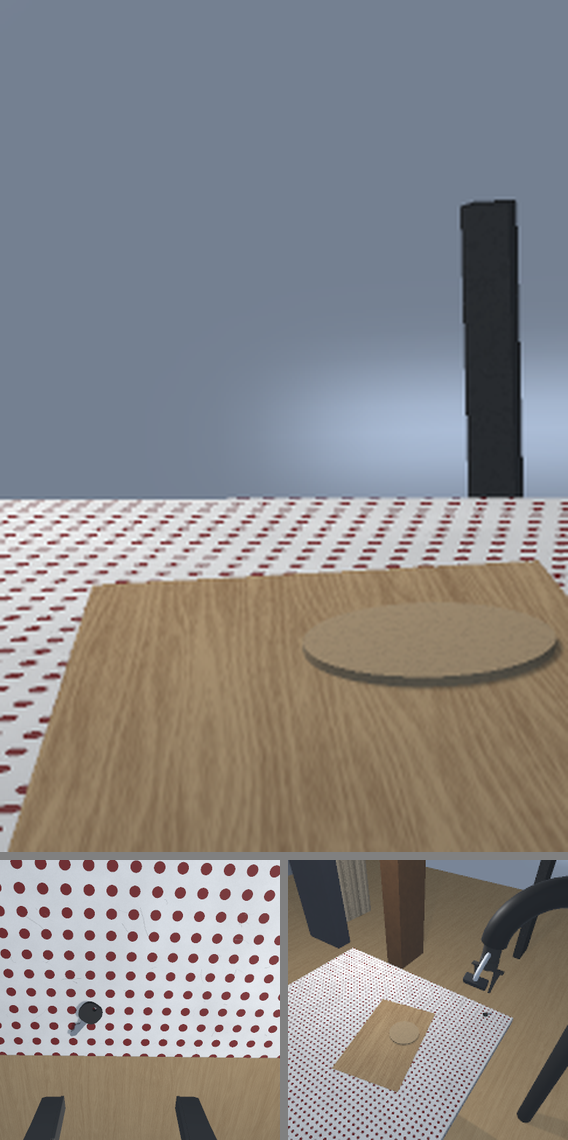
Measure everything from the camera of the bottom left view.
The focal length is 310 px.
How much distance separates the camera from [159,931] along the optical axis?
231 mm

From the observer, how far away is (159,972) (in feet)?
0.81

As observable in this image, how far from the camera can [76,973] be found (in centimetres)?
24.1

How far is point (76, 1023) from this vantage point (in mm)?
262

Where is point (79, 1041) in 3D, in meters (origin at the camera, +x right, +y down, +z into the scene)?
(-0.054, 0.037, 0.270)

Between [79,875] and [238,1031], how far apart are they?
186mm

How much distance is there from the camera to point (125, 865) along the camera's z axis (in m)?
0.21

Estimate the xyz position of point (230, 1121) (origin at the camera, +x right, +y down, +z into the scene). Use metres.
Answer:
(0.498, 0.668, 1.716)

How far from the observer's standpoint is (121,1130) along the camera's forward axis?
66.66 inches

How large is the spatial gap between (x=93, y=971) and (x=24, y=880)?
3.19 inches

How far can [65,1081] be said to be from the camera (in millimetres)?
1503

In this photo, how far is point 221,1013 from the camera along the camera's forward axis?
268mm

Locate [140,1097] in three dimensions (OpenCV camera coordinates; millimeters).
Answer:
(1, 504, 1587)

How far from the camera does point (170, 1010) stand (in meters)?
0.26
